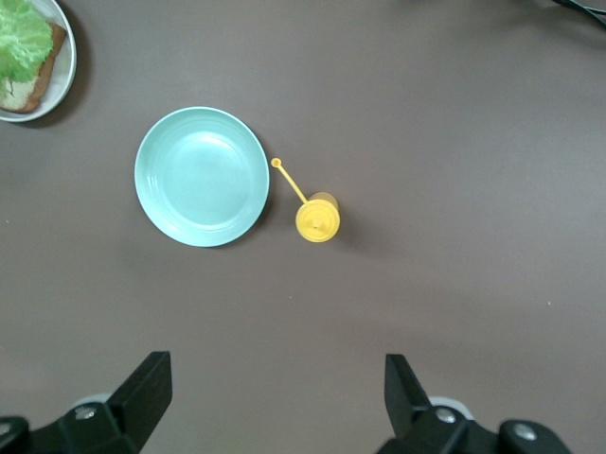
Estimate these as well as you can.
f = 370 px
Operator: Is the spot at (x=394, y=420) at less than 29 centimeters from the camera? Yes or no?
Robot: yes
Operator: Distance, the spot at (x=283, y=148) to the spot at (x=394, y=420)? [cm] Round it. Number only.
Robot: 44
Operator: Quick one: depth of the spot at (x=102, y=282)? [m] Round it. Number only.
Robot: 0.59
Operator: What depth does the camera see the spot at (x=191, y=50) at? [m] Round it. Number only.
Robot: 0.52
